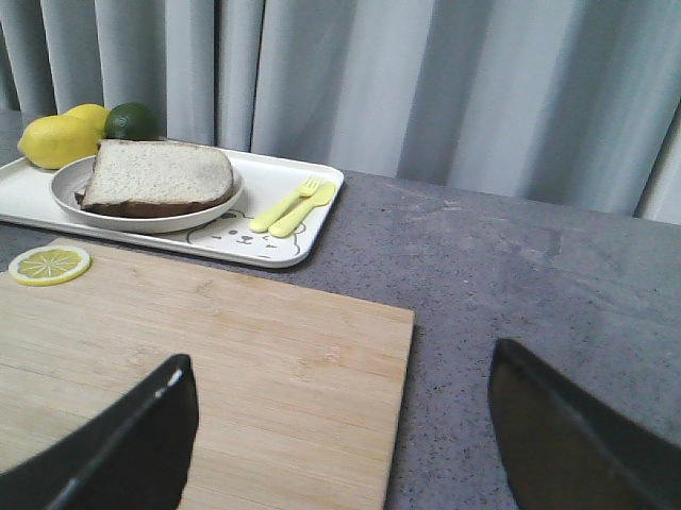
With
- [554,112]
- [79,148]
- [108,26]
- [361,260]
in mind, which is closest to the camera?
[361,260]

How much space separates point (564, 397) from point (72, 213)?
503mm

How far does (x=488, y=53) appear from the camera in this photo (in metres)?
0.69

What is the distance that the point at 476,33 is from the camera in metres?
0.68

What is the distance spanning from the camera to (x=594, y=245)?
0.61 m

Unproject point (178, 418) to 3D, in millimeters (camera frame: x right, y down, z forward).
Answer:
(-31, 34, 102)

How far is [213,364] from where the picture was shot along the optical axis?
0.35 m

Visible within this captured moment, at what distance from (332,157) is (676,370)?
534mm

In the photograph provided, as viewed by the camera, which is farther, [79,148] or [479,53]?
[479,53]

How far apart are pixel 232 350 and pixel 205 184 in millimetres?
229

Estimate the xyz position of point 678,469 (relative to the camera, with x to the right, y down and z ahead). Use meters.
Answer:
(0.044, 0.029, 0.068)

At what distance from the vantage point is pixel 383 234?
1.913ft

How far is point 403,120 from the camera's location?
2.381 ft

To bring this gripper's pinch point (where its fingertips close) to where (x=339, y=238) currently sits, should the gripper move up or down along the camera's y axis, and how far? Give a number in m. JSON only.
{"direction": "up", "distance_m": 0.036}

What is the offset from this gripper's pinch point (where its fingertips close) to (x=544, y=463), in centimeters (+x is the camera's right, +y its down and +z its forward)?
(3.3, 0.6, -2.5)

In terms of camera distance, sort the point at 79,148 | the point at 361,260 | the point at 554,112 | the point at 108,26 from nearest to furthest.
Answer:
the point at 361,260
the point at 79,148
the point at 554,112
the point at 108,26

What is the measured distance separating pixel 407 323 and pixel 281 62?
0.45 meters

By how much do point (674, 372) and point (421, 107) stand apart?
0.44 m

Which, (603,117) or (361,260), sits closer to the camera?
(361,260)

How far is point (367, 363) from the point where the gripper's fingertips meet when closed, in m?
0.26

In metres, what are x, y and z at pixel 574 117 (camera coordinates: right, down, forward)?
(0.312, -0.165, 0.695)

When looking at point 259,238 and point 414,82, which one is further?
point 414,82

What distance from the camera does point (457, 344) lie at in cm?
42.4

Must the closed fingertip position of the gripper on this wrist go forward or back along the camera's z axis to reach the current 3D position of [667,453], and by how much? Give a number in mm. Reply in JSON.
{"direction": "back", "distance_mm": 45}

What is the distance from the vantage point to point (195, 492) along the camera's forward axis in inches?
10.67

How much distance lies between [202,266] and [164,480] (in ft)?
1.22

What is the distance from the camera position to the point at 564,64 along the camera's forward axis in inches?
25.56
